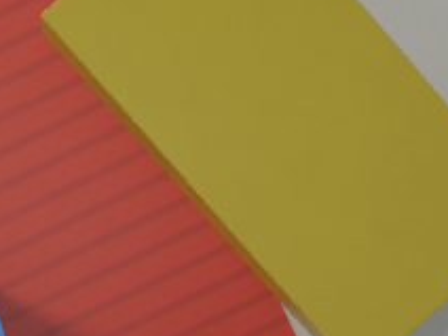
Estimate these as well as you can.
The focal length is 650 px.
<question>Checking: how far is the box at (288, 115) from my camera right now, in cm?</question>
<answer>around 32.8 cm</answer>
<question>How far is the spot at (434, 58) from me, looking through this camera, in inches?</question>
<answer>around 15.1 in</answer>
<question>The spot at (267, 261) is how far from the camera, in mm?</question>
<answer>around 322 mm</answer>
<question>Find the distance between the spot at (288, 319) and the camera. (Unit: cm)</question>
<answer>around 35.4 cm</answer>
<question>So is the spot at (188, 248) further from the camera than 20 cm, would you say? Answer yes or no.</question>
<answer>yes</answer>
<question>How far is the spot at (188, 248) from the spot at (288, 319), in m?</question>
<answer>around 0.065 m</answer>
